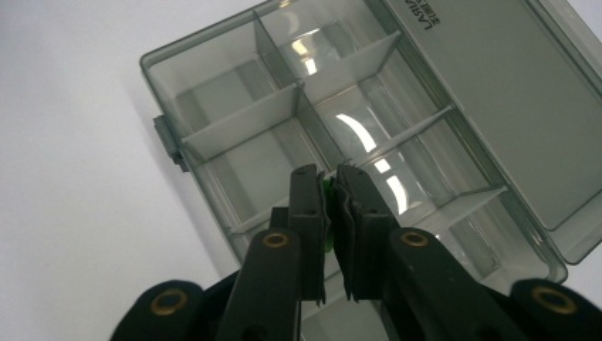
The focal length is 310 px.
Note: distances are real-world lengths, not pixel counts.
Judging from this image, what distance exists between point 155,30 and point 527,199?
9.91 inches

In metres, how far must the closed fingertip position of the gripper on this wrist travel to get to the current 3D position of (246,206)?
0.081

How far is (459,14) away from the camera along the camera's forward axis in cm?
20.2

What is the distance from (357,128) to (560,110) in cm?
13.5

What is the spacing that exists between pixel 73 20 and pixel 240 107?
0.407 feet

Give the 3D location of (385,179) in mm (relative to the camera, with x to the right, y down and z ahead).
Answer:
(52, 6, 191)

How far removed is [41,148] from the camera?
18.1cm

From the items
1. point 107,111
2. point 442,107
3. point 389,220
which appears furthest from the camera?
point 107,111

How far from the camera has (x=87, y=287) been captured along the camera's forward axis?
0.168m

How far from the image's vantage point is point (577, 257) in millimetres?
167

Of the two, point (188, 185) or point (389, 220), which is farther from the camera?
point (188, 185)

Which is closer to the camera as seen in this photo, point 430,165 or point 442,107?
point 442,107

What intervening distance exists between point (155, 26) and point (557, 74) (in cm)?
27.1

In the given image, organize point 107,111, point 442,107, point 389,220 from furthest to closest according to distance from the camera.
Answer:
point 107,111, point 442,107, point 389,220

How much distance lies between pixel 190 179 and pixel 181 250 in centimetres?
4.1

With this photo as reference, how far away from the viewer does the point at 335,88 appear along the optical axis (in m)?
0.189

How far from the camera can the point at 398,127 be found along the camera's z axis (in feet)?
0.647

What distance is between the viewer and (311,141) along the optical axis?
0.189 m

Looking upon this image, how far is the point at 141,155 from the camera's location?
0.184 m

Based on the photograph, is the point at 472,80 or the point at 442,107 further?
the point at 472,80

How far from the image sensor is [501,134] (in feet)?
0.624

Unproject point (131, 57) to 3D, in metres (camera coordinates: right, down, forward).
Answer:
(-0.108, -0.072, 0.196)

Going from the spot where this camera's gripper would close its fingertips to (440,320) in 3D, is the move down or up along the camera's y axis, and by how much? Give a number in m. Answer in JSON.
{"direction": "down", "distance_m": 0.017}

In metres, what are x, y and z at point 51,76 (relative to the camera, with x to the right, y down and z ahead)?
(-0.154, -0.059, 0.190)

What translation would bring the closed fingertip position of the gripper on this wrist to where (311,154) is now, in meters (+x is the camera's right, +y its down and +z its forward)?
(-0.002, -0.016, 0.077)

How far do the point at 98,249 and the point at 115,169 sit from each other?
1.81 inches

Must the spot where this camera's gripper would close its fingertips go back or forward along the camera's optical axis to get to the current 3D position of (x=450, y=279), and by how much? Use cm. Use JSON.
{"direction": "back", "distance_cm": 5.7}
